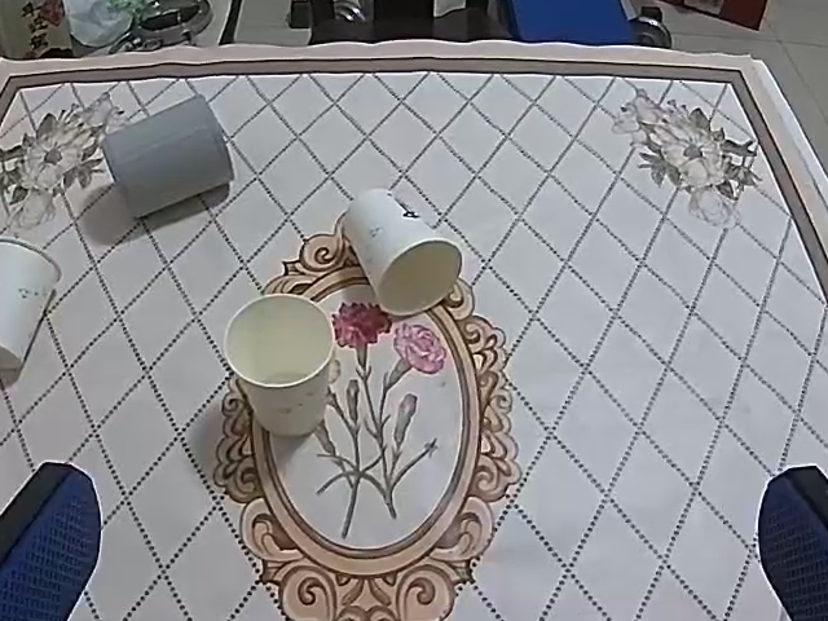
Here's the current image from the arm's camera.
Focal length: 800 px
### To bring the grey cup at (170, 154) to the patterned cloth at (626, 466), should the robot move it toward the left or the right side of the image?
right

### Which is it in the photo: is the cream cup at (285, 365) to the left or to the right of the patterned cloth at (626, 466)?
left

### Measured against the white cup at (400, 250), does the grey cup at (170, 154) sit left or right in the frame?
left

### Compared with the patterned cloth at (626, 466), is the cream cup at (285, 365) down or up in the picture?
up

### Given the white cup at (400, 250), is the patterned cloth at (626, 466) down or up from it in the picture?
down

### Quick check: is the cream cup at (285, 365) less than 13 centimetres wide?
yes

### In the displayed image, does the grey cup at (170, 154) lie down or up relative to the white cup at (400, 250)?
up

